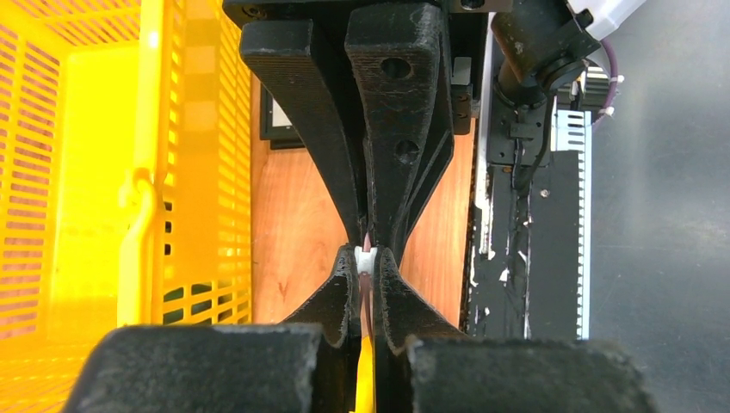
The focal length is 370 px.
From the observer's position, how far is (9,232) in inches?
16.05

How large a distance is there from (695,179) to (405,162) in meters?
0.457

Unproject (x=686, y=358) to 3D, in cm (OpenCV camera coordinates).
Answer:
(32.8, 15.4, 38.3)

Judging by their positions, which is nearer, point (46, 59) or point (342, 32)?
point (342, 32)

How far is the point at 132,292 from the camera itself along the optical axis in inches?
7.63

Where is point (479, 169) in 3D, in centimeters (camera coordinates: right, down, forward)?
(12.6, -4.8, 43.5)

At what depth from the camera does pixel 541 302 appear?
40.3 centimetres

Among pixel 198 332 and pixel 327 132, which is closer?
pixel 198 332

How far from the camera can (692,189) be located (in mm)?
410

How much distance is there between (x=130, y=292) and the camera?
194 millimetres

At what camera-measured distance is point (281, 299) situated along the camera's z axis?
0.428 m

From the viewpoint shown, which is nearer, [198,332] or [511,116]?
[198,332]

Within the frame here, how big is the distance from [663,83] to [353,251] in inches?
19.26

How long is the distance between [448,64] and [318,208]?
34.2 cm

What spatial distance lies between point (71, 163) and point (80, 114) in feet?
0.217

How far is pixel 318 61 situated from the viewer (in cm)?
9.7

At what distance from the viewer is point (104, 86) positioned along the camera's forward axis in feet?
1.584
